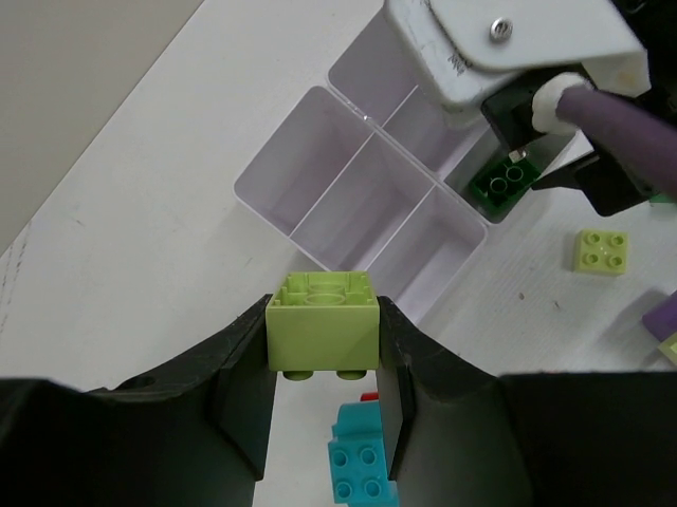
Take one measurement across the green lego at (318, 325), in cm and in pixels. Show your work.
True size ≈ 3.1 cm
Opposite edges: (267, 326), (378, 324)
Apparent size = √((378 − 267)² + (326 − 324)²) = 111 px
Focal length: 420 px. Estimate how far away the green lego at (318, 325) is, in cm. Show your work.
Depth = focal length × true size ÷ apparent size = 420 × 3.1 ÷ 111 = 11.7 cm
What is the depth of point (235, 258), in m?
0.42
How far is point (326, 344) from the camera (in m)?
0.12
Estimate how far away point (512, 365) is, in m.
0.33
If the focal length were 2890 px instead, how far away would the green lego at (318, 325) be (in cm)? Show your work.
Depth = focal length × true size ÷ apparent size = 2890 × 3.1 ÷ 111 = 80.7 cm
